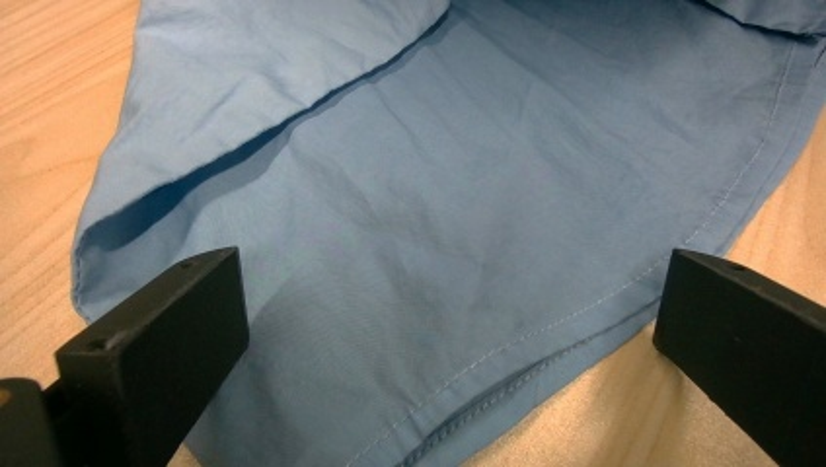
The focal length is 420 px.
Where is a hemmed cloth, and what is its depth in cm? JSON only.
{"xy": [439, 195], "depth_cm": 11.1}
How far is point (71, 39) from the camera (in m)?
0.141
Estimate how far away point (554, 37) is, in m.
0.140
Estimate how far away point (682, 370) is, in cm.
8.4
